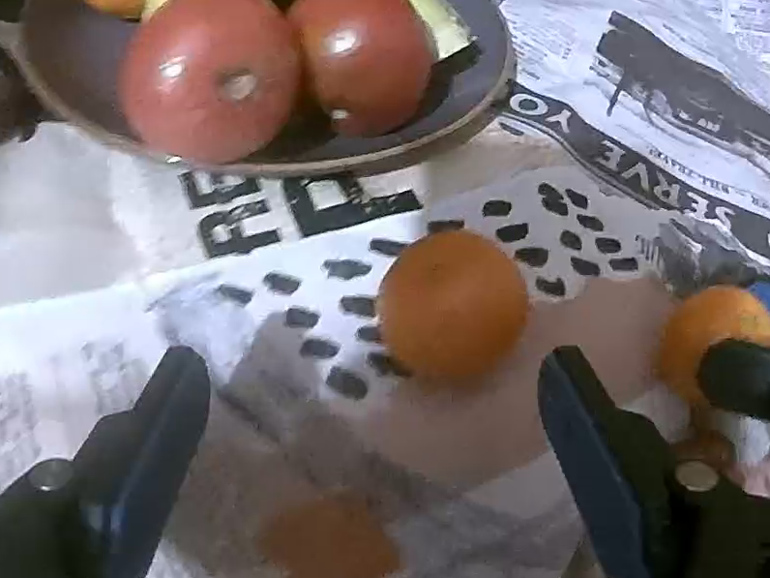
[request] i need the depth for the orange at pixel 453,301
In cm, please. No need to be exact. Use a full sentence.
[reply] The range from the camera to the orange at pixel 453,301 is 14 cm.
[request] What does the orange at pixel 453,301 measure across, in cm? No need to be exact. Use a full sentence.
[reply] To grasp the orange at pixel 453,301, the gripper must open about 4 cm.
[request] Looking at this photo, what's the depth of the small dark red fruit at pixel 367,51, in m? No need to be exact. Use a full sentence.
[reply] The distance from the camera to the small dark red fruit at pixel 367,51 is 0.16 m.
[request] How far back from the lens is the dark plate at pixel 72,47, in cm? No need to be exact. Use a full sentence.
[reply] Measured from the camera, the dark plate at pixel 72,47 is 19 cm away.
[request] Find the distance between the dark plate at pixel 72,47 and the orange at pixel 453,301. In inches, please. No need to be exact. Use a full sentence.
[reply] The Euclidean distance from the dark plate at pixel 72,47 to the orange at pixel 453,301 measures 6 in.
